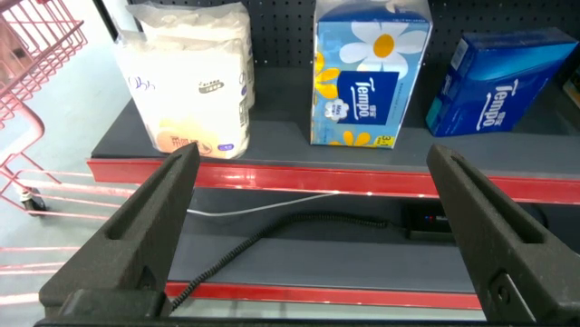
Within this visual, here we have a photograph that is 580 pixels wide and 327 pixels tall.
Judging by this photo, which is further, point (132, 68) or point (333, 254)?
point (333, 254)

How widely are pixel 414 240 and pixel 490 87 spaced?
49.0cm

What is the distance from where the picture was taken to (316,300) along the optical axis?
737 mm

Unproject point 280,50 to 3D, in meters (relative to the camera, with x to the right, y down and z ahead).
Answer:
(-0.022, -0.238, 0.617)

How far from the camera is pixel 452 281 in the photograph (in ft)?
2.394

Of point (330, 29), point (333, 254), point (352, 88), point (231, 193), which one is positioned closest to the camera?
point (330, 29)

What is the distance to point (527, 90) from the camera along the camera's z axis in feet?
1.481

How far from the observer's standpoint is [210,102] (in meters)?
0.397

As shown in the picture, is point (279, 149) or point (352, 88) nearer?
point (352, 88)

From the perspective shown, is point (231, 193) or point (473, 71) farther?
point (231, 193)

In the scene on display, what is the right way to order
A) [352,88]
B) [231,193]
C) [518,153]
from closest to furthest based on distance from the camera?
[352,88]
[518,153]
[231,193]

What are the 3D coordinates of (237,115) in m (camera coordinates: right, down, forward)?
(-0.076, -0.070, 0.425)

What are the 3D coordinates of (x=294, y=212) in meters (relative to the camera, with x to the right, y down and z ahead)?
(0.009, 0.137, 0.870)

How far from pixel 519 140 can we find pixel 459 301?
1.382 ft

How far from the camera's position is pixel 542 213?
33.82 inches

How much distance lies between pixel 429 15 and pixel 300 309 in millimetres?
685

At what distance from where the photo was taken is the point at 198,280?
0.731 m

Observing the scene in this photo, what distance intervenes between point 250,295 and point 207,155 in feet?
1.458

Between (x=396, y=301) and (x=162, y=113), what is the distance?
0.667 meters

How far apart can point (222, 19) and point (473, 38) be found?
0.358m

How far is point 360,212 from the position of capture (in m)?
0.864

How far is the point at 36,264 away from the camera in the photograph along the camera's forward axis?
0.802 metres

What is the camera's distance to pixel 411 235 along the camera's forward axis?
31.39 inches
